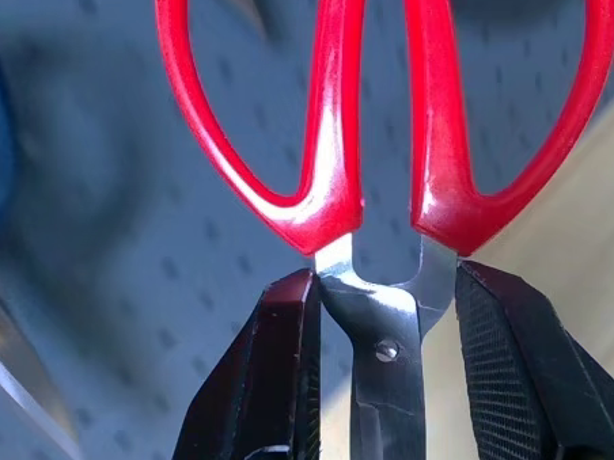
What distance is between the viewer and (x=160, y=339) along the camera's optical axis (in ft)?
0.811

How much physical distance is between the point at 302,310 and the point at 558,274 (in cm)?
23.6

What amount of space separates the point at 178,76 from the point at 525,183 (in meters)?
0.065

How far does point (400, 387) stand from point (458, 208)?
0.034 m

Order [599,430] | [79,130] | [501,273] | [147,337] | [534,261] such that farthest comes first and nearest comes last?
[534,261] > [147,337] > [79,130] > [501,273] > [599,430]

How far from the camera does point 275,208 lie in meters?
0.095

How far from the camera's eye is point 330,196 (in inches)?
3.61

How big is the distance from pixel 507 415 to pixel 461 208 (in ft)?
0.117

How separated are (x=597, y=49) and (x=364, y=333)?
2.57 inches

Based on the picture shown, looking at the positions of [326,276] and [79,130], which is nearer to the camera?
[326,276]

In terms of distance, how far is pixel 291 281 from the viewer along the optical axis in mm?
94

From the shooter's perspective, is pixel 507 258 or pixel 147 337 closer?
pixel 147 337

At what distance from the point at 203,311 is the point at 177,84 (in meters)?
0.170

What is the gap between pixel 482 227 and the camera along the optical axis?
0.092 meters

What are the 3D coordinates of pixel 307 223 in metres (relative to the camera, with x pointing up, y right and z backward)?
(0.001, 0.000, -0.094)

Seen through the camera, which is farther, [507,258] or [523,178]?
[507,258]

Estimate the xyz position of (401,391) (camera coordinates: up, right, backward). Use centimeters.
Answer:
(-2.9, 1.7, -9.5)

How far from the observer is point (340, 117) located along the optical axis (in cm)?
9.0

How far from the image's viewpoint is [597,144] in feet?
1.052

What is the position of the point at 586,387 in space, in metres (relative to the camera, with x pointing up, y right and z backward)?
(-0.019, 0.034, -0.063)

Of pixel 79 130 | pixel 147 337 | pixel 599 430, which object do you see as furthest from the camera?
pixel 147 337

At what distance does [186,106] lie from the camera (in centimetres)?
9.8

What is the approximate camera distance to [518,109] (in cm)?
30.7
